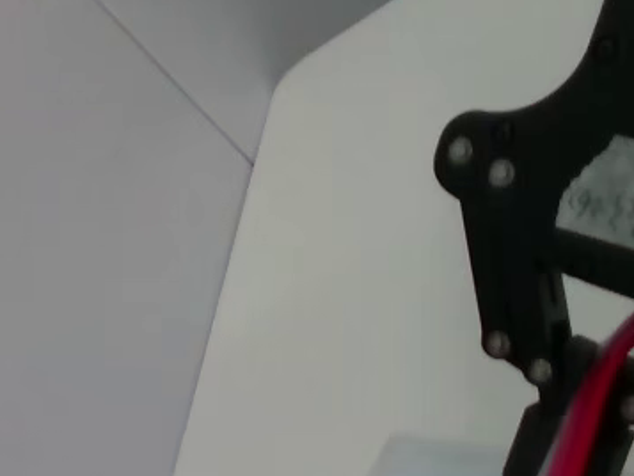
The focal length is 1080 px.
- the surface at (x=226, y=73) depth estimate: 583mm
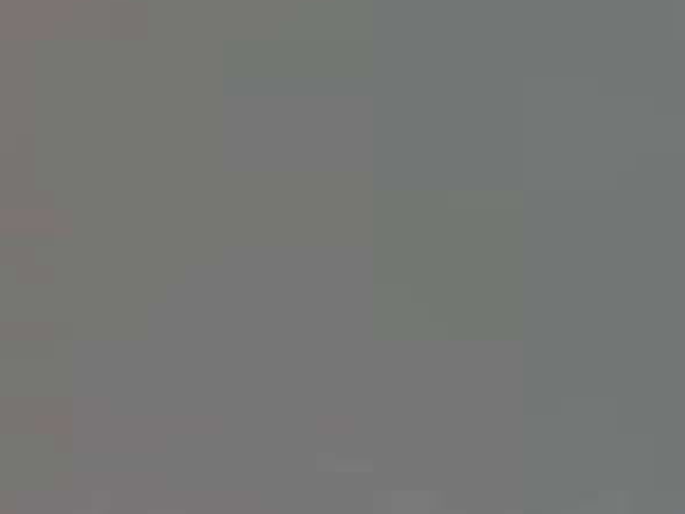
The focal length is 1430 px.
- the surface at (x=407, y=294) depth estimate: 318mm
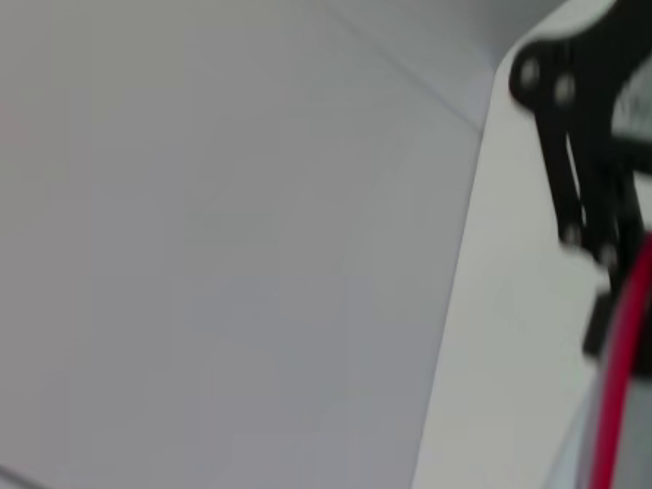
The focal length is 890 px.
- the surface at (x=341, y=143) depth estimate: 495mm
